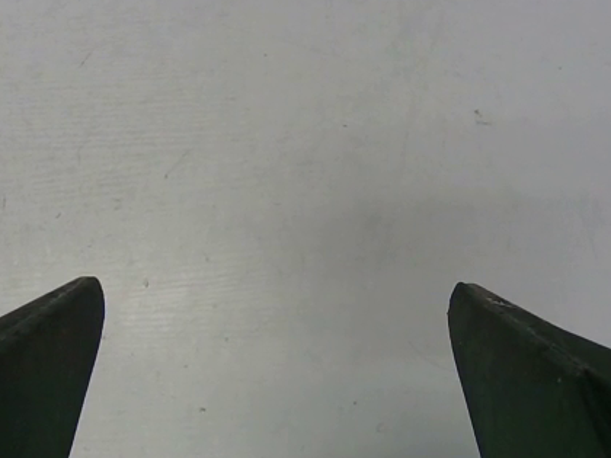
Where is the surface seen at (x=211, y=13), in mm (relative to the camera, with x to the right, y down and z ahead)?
(-64, -148, 387)

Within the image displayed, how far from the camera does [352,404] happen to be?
12.95 inches

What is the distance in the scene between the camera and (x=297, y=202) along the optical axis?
0.357 meters

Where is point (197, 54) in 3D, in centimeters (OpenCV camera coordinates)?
(-7.3, -11.7, 37.9)

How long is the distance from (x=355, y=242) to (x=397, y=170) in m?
0.054

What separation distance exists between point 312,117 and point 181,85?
0.292 ft

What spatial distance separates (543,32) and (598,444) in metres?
0.374

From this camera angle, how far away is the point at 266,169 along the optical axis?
361 mm

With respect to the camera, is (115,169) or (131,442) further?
(115,169)

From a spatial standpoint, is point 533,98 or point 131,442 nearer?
point 131,442

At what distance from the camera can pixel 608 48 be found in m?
0.393

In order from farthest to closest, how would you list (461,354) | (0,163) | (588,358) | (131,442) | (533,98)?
1. (533,98)
2. (0,163)
3. (131,442)
4. (461,354)
5. (588,358)

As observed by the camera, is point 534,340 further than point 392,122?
No

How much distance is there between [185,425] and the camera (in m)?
0.322

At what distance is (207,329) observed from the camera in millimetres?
336

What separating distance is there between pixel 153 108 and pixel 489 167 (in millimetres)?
220

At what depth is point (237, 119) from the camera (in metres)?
0.369

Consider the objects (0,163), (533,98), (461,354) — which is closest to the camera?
(461,354)

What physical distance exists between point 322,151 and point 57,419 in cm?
27.1

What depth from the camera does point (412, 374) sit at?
0.335 meters

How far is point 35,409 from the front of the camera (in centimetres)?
10.7

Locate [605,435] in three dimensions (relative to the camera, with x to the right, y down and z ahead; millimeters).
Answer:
(41, 28, 80)

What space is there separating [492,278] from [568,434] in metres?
0.270
